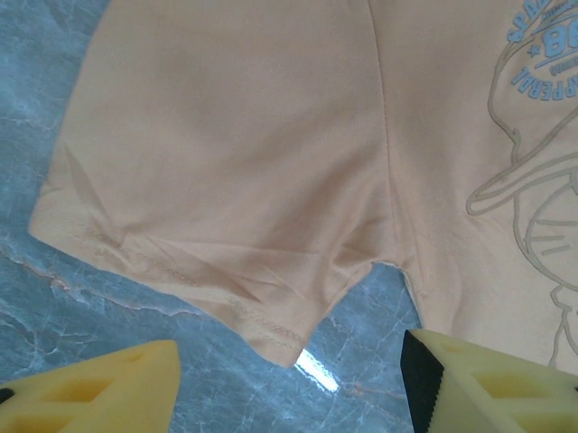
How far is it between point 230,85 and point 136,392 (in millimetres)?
115

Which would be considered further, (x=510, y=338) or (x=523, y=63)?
(x=510, y=338)

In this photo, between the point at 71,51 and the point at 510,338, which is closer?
the point at 71,51

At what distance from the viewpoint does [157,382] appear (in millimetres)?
78

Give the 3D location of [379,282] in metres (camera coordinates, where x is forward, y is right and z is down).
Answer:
(0.171, 0.046, 0.032)

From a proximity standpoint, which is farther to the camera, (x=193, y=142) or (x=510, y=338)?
(x=510, y=338)

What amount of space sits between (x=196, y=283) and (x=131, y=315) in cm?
3.8

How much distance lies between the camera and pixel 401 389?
7.53 inches

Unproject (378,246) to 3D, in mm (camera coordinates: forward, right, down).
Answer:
(165, 44, 14)

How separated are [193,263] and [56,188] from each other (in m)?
0.069

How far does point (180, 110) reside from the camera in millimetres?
146

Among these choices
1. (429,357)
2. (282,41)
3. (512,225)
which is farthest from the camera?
(512,225)

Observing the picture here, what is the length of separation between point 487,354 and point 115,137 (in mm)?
150

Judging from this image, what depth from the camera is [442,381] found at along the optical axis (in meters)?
0.070

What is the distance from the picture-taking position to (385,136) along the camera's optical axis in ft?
0.491

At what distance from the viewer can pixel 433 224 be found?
0.162 metres

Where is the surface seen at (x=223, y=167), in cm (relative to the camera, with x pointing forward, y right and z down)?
(15.3, -2.6, -2.2)

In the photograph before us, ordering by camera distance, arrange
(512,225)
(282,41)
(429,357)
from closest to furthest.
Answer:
(429,357)
(282,41)
(512,225)

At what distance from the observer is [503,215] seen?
0.161 metres

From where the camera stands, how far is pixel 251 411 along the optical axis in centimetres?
19.6

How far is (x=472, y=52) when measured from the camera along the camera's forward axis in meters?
0.140

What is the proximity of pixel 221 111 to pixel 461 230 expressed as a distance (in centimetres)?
12.0

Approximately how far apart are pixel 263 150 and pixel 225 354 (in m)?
0.107
